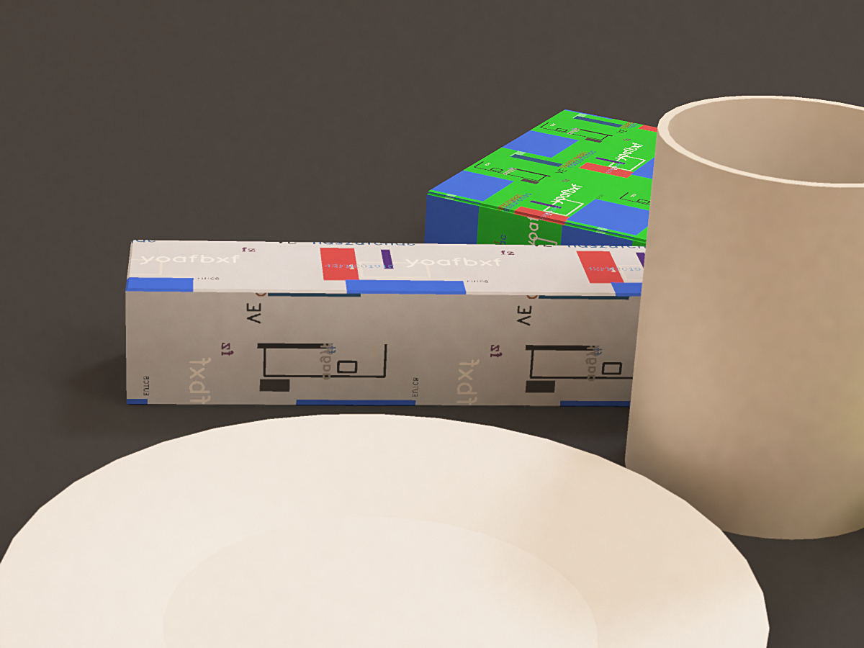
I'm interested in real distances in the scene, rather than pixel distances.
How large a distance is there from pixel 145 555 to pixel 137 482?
0.033 m

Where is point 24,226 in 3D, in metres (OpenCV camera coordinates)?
(-0.164, -0.039, 0.816)

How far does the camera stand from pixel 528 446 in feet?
2.043

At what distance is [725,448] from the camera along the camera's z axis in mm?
602

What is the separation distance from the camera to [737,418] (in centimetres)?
59.7

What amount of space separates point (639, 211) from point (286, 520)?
24.5cm

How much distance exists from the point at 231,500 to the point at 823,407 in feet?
0.575

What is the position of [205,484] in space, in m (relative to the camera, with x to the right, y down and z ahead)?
(-0.067, 0.047, 0.598)

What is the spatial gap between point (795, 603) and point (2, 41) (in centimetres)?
62.7

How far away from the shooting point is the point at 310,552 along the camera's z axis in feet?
1.902

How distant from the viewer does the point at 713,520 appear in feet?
2.008

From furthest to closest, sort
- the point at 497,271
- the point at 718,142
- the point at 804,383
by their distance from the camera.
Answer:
the point at 497,271, the point at 718,142, the point at 804,383

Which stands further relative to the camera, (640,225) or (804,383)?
(640,225)

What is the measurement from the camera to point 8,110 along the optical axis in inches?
37.50

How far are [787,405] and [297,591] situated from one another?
15.3 cm

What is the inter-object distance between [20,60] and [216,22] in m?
0.128

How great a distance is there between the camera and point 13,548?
549mm

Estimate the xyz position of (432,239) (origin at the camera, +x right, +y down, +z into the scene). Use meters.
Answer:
(0.000, -0.033, 0.795)

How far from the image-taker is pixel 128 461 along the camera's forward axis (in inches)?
23.57

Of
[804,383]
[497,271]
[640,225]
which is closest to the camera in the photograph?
[804,383]

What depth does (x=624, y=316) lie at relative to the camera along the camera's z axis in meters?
0.674

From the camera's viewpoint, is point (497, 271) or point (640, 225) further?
point (640, 225)
